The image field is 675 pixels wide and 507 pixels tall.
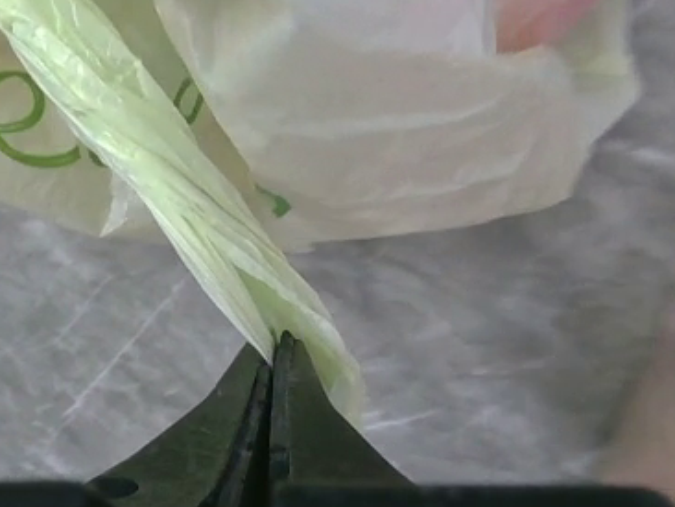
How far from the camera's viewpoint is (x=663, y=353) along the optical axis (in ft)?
0.82

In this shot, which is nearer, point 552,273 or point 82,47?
point 82,47

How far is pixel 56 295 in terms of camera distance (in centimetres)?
28.1

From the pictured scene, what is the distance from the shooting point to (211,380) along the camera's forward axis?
11.28 inches

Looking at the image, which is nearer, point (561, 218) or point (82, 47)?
point (82, 47)

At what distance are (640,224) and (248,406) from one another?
0.671 ft

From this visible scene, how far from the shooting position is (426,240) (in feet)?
0.89

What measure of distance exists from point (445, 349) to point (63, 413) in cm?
15.7

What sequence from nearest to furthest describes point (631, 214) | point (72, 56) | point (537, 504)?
point (537, 504) → point (72, 56) → point (631, 214)

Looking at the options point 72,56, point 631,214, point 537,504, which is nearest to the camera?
point 537,504

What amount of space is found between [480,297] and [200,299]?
0.350 feet

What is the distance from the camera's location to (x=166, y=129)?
132 mm

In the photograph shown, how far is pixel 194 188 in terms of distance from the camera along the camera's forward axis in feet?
0.43

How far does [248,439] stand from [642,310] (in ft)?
0.72

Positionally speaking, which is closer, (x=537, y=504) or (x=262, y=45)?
(x=537, y=504)

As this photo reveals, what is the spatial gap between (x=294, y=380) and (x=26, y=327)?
20.5 cm

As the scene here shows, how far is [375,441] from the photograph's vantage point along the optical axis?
29.0cm

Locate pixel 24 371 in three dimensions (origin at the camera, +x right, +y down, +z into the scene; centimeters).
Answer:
(-12.8, 4.8, 28.9)

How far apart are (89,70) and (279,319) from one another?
0.188 feet

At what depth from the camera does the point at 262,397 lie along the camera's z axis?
4.33 inches

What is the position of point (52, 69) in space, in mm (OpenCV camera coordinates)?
(-51, -33, 128)

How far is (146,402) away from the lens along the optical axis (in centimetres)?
29.0

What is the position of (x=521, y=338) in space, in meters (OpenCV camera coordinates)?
(0.069, 0.032, 0.277)
